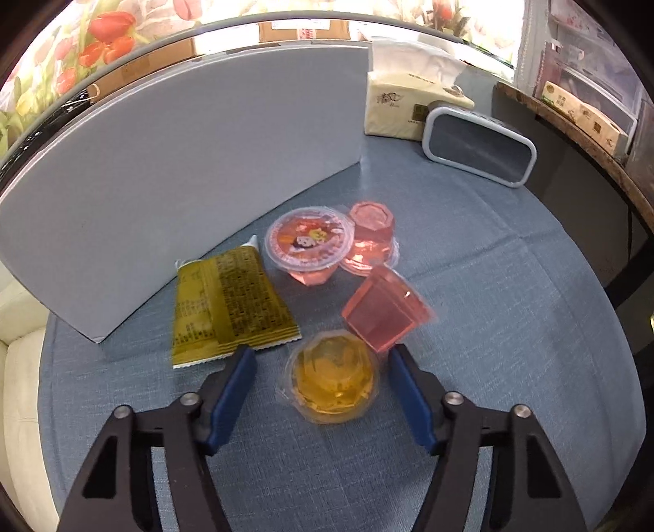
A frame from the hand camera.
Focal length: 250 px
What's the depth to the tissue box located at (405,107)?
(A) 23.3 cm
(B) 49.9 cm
(A)
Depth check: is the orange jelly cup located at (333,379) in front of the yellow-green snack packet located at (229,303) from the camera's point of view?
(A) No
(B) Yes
(B)
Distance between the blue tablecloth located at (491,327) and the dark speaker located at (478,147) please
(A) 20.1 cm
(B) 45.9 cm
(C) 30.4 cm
(A)
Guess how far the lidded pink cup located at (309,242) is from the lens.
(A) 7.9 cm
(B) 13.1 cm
(B)
